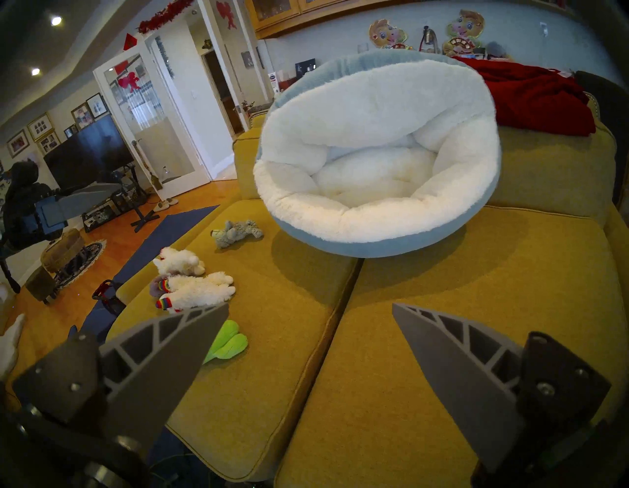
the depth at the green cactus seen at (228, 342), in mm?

410 mm

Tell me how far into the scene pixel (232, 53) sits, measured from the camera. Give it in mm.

1795 mm

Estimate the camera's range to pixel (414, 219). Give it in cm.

38.5 cm

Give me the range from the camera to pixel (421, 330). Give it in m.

0.086 m

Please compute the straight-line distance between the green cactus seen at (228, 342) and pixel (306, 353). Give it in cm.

14.0 cm

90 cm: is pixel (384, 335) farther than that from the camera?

No

